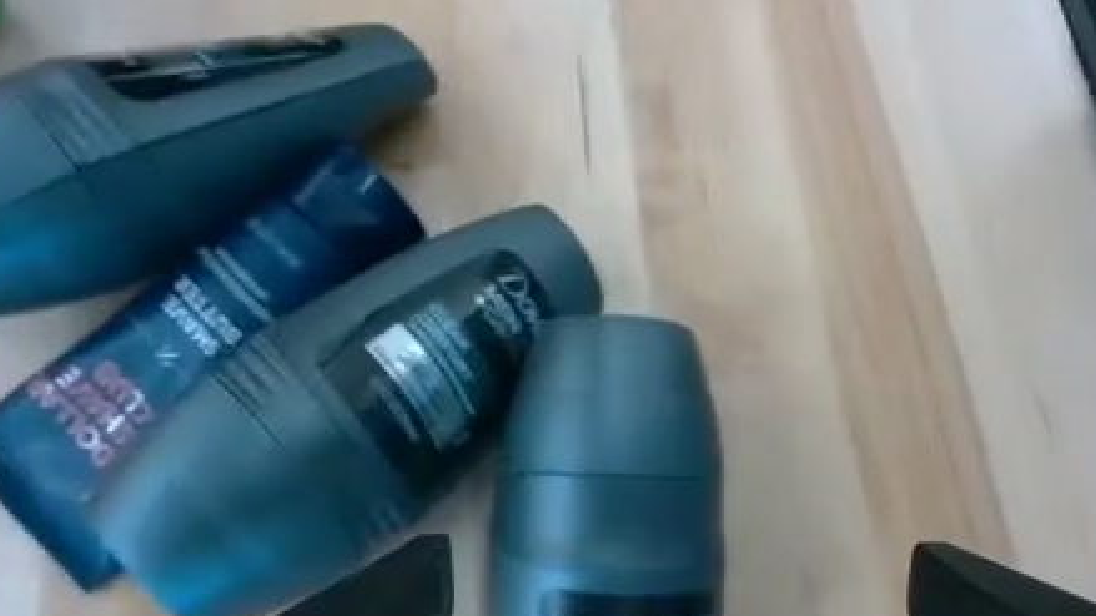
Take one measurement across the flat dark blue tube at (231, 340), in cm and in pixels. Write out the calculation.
Physical size ≈ 10.0 cm
Endpoints: (18, 518), (401, 199)
Size in the image = √((401 − 18)² + (518 − 199)²) = 498 px
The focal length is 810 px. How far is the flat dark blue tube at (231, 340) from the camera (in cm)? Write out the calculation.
Distance = focal length × physical size / size in the image = 810 × 10.0 / 498 = 16.3 cm
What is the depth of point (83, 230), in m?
0.149
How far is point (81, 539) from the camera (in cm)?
15.7
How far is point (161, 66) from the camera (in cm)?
15.7
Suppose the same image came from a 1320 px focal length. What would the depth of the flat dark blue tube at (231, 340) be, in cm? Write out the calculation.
Distance = focal length × physical size / size in the image = 1320 × 10.0 / 498 = 26.5 cm
